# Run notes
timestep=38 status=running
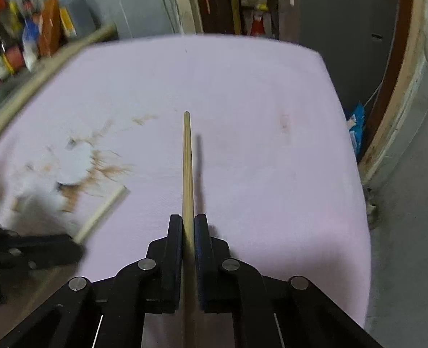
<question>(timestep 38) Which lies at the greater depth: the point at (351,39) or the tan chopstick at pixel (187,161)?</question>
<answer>The point at (351,39), it's more distant.</answer>
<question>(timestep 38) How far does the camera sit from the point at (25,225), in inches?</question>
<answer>About 5.6 inches.</answer>
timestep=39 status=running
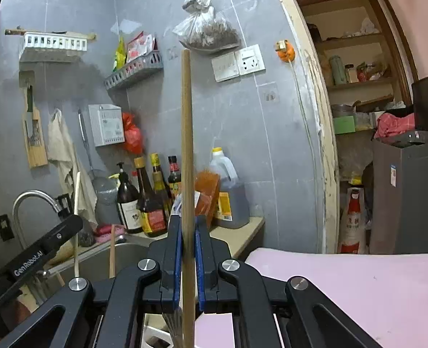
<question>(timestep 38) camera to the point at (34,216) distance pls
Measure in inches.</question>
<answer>The depth is 5.9 inches.</answer>
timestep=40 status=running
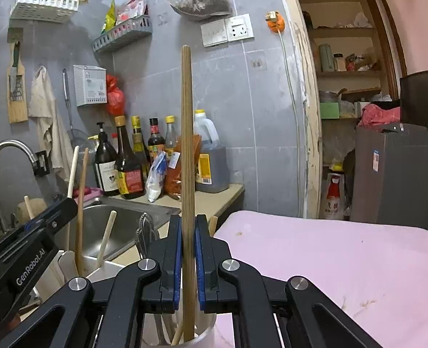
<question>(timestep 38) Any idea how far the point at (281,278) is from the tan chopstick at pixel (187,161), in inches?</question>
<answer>Around 3.8 inches, point to point.</answer>
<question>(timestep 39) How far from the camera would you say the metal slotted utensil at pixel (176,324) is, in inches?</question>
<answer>Maybe 6.3 inches.</answer>
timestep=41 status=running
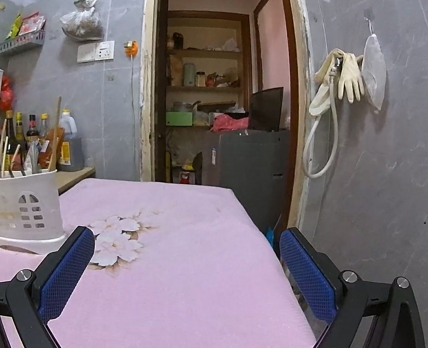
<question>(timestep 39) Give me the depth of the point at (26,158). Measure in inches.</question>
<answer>About 20.7 inches from the camera.</answer>
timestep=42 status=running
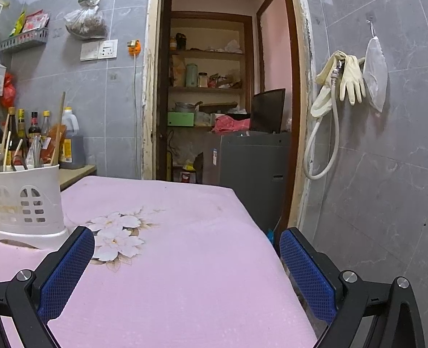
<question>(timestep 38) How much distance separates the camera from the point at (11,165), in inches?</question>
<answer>7.7 inches.</answer>
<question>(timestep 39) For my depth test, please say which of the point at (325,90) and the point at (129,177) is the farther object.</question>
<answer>The point at (129,177) sits farther back.</answer>
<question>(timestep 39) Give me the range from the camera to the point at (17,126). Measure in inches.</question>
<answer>19.4 inches from the camera.</answer>
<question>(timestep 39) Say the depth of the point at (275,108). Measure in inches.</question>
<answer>Somewhere near 24.7 inches.</answer>
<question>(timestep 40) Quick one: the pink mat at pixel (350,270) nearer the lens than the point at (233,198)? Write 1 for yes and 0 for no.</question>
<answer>1</answer>
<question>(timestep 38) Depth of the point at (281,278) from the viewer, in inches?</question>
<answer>4.5 inches, roughly.</answer>
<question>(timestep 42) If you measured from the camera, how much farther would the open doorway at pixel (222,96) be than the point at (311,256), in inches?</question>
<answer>80.2 inches behind.</answer>
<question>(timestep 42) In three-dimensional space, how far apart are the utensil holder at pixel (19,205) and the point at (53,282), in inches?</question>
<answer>Straight line: 11.4 inches.</answer>
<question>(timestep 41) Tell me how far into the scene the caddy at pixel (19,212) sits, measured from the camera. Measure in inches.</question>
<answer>The depth is 9.2 inches.</answer>
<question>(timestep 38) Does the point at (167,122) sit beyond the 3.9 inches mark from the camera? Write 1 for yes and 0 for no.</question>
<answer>1</answer>
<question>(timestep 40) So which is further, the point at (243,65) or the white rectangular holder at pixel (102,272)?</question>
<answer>The point at (243,65).</answer>
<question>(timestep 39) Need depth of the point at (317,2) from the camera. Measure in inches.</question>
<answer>Close to 53.2 inches.</answer>
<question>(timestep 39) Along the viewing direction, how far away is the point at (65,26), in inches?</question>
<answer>24.1 inches or so.</answer>
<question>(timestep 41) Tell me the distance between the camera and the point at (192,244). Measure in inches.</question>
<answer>The point at (192,244) sits about 13.8 inches away.</answer>
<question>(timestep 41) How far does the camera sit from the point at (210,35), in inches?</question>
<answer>Depth: 78.3 inches.</answer>
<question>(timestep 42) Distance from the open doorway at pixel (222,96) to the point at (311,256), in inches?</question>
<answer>It comes to 86.2 inches.</answer>
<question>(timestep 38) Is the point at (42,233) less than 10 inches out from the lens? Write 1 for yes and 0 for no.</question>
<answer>1</answer>
